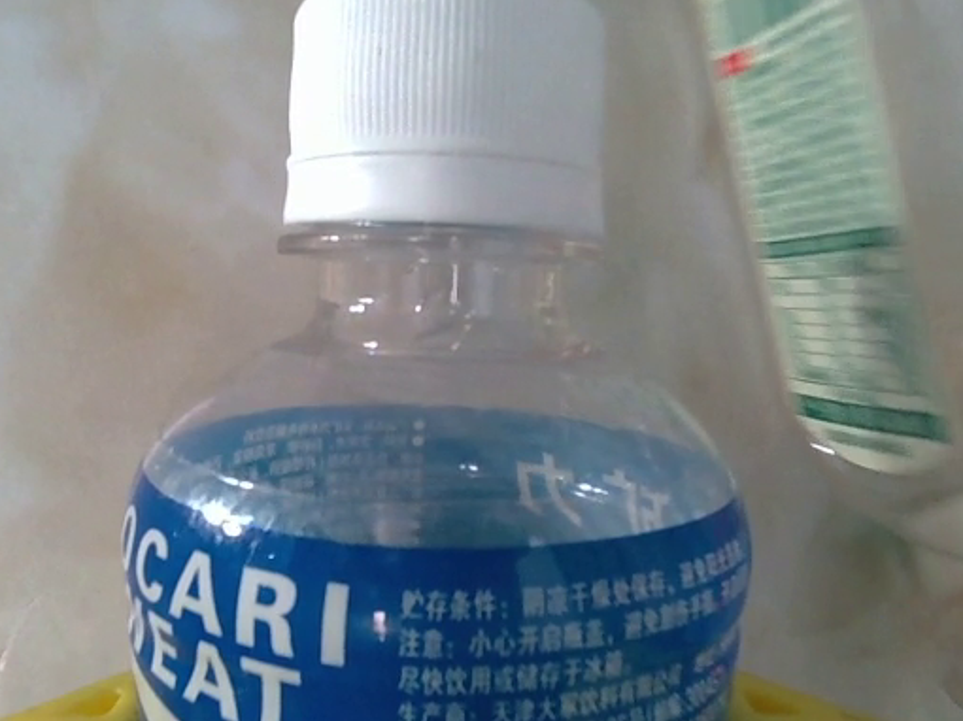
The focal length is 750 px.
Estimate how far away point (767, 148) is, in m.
0.110
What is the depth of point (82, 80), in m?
0.105
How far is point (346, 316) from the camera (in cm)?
8.0
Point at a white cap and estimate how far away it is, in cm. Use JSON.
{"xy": [450, 83], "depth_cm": 6.9}
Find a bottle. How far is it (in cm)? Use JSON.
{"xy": [437, 559], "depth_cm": 5.7}
